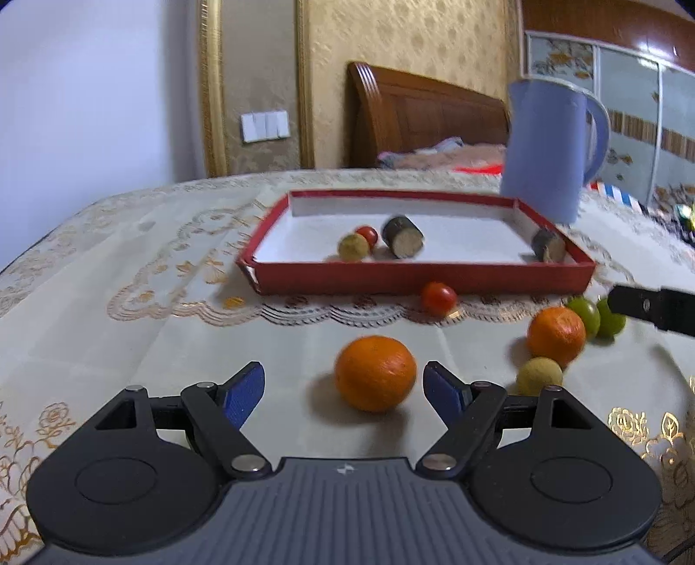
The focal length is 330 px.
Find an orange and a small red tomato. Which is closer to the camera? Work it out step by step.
Orange: pixel (375, 369), depth ≈ 15.6 cm
Small red tomato: pixel (438, 297), depth ≈ 23.1 cm
Comparison: 15.6 < 23.1
Closer: orange
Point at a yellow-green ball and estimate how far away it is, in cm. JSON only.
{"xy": [541, 371], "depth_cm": 15.8}
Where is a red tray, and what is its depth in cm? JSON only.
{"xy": [476, 250], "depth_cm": 33.2}
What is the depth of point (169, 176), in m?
0.87
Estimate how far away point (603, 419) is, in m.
0.14
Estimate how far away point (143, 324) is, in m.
0.23
